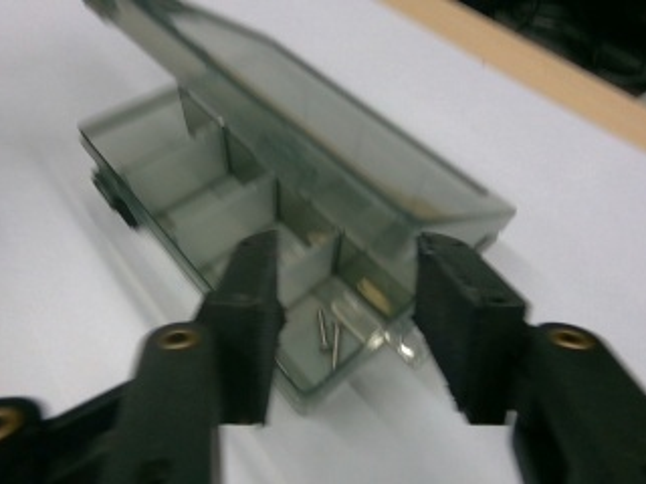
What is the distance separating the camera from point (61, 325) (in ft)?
0.713

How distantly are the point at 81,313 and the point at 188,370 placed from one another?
0.633 feet

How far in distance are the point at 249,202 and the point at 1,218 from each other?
15.3cm

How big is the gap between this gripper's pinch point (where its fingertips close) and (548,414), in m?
0.060

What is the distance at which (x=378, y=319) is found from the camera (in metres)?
0.226

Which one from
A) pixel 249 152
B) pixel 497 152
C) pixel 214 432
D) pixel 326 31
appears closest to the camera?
pixel 214 432

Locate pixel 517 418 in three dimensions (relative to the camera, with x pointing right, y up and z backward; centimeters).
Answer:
(3.2, -2.9, -7.3)

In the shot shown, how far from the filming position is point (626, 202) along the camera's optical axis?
28.8 centimetres

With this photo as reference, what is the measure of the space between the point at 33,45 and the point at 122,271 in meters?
0.248

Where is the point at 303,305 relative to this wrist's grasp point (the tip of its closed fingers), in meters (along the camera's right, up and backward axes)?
(-0.016, -0.027, -0.118)

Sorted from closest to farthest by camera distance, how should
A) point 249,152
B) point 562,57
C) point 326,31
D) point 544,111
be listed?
point 249,152
point 544,111
point 326,31
point 562,57

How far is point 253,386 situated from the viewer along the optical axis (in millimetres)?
76

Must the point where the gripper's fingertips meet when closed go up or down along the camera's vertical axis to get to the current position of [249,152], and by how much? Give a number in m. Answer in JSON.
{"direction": "up", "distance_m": 0.056}

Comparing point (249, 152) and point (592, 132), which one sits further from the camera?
point (592, 132)

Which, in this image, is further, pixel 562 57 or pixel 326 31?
pixel 562 57

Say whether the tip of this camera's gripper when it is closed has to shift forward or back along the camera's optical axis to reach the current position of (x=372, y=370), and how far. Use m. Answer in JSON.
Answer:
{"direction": "forward", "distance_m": 0.102}

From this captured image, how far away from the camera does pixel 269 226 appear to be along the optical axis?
0.843ft

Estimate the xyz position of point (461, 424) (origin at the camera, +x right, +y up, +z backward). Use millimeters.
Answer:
(64, -84, -203)

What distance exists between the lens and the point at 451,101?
0.340m

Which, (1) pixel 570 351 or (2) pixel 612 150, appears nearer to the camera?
(1) pixel 570 351

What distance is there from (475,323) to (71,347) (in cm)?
20.6

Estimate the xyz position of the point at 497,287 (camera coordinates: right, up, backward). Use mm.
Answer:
(31, -8, -78)

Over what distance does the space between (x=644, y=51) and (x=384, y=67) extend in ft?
5.654

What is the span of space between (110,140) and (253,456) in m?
0.192

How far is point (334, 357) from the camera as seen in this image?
8.49 inches

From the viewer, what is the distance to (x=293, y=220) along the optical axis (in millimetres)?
243

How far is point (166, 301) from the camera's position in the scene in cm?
22.9
